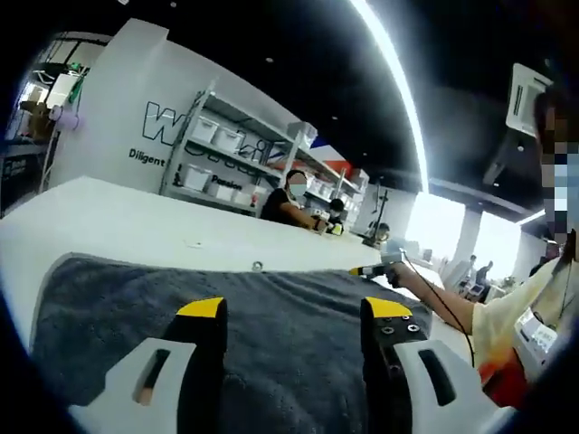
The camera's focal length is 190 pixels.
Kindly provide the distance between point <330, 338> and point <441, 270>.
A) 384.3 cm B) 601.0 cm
B) 601.0 cm
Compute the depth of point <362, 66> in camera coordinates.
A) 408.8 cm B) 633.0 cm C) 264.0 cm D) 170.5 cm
D) 170.5 cm
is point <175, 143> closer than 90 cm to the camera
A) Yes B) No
B) No
